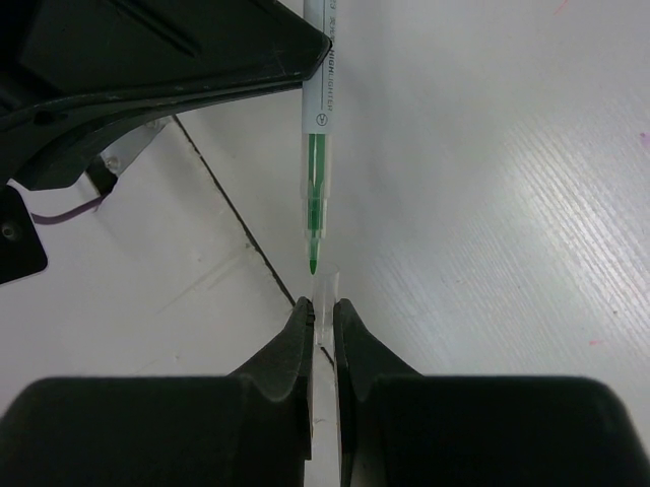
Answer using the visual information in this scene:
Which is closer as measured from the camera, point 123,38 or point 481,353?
point 123,38

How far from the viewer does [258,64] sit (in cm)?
11.1

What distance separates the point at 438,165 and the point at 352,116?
0.070 meters

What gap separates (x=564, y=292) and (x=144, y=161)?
0.352 metres

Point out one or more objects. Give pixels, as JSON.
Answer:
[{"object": "small clear cap", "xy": [325, 292]}]

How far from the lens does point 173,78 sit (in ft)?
0.368

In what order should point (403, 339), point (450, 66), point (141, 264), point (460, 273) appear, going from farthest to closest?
point (141, 264)
point (403, 339)
point (460, 273)
point (450, 66)

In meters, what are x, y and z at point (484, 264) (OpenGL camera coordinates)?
(0.106, -0.012, -0.271)

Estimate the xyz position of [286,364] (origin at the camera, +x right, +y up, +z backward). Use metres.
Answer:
(-0.009, -0.025, -0.085)

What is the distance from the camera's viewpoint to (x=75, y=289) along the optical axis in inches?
17.09

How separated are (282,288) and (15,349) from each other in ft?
1.344

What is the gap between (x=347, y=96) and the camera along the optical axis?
281 mm

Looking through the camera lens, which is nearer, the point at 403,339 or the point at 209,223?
the point at 403,339

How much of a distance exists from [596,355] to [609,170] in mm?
119

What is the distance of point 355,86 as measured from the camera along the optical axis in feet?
0.910

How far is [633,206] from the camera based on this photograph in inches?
9.19

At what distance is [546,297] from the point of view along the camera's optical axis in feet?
0.857

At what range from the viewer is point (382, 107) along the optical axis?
274 millimetres
